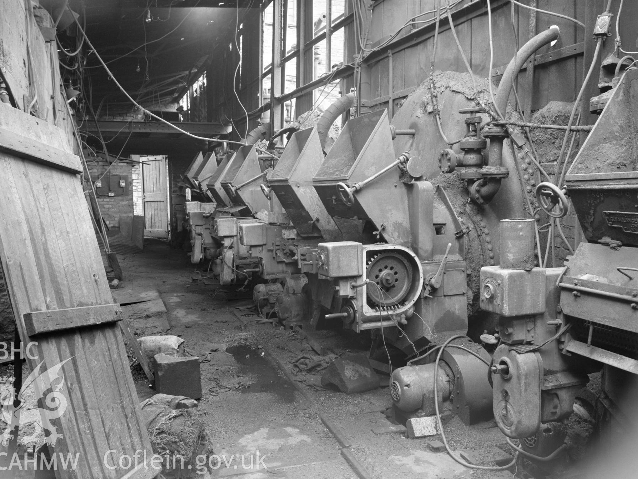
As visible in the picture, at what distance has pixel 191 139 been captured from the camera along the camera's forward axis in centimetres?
1592

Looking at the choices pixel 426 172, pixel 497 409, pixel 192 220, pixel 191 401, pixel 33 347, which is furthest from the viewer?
pixel 192 220

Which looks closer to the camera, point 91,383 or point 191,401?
point 91,383

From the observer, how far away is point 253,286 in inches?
363

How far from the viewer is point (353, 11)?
29.7ft

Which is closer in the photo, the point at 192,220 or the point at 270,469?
the point at 270,469

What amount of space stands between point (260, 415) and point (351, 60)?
661 centimetres

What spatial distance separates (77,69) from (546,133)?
10.2 m

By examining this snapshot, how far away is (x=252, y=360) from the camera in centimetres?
610

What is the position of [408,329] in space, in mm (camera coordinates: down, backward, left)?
(818, -4883, -810)

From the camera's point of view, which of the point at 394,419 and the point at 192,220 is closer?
the point at 394,419

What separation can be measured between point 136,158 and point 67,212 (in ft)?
72.7

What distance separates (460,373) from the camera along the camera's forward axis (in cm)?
411

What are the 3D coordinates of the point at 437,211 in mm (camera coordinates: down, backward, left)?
(-264, -5053, -1112)

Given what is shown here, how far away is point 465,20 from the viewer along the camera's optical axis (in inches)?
244

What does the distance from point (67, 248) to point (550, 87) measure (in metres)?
4.37

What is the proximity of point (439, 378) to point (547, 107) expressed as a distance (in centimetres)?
267

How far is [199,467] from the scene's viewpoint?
3.44 metres

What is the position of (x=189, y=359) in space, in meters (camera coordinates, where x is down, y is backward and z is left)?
(1.05, -4.72, 1.14)

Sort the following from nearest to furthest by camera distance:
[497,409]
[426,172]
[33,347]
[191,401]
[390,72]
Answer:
[33,347]
[497,409]
[191,401]
[426,172]
[390,72]

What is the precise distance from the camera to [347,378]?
16.2ft

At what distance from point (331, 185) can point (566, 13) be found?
2591 millimetres

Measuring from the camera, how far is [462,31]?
6259 mm
